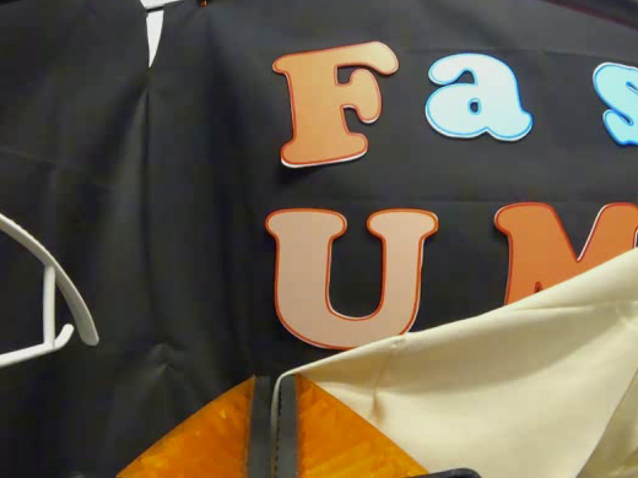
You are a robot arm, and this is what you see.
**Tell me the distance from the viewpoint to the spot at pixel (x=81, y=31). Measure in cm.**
~54.8 cm.

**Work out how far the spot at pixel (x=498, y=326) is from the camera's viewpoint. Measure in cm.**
~16.3 cm.

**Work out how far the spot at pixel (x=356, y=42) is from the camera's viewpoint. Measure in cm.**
~82.8 cm.

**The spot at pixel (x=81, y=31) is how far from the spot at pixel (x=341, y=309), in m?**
~0.800 m.

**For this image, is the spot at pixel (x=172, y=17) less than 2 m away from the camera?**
Yes.

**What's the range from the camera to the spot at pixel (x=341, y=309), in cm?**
~74.0 cm.

